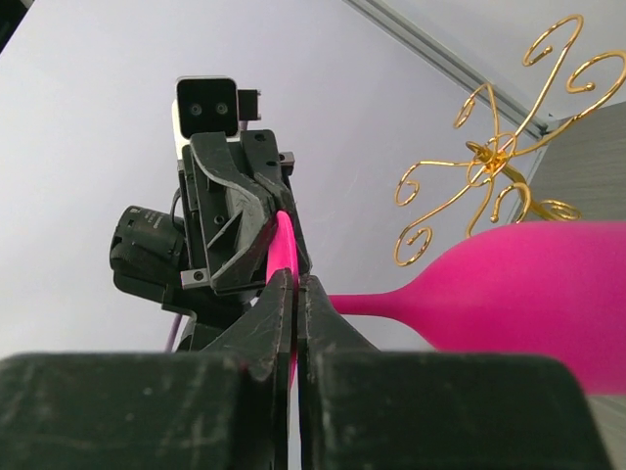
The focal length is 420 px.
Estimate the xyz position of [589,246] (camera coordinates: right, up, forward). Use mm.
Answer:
(109, -4, 168)

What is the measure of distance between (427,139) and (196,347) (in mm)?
692

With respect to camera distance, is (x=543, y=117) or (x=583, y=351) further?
(x=543, y=117)

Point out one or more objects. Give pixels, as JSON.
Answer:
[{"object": "wine glass rack", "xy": [500, 157]}]

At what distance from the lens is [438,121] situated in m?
0.879

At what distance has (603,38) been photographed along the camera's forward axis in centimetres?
65.2

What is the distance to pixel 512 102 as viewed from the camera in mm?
894

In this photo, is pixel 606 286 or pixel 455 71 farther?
pixel 455 71

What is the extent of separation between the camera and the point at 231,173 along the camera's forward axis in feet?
0.756

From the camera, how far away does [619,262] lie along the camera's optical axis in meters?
0.162

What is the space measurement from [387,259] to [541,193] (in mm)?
311

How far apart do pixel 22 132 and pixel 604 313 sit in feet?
2.615

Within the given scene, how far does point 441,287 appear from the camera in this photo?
0.565 feet

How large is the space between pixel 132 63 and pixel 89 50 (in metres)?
0.069

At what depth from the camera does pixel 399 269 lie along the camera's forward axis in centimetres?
87.1

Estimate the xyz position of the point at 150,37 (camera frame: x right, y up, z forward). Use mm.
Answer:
(-280, 339, 717)

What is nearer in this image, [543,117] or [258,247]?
[258,247]

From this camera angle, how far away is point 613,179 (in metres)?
0.664
